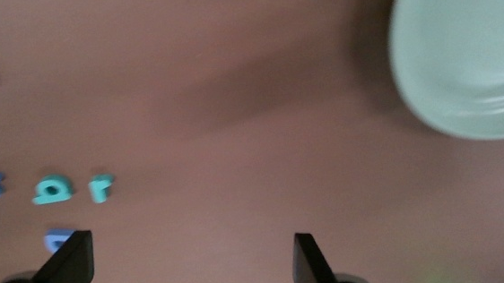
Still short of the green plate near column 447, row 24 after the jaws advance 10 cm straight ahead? no
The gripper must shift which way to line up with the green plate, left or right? right
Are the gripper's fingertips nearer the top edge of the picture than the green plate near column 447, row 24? no
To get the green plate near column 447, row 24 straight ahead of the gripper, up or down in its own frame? up
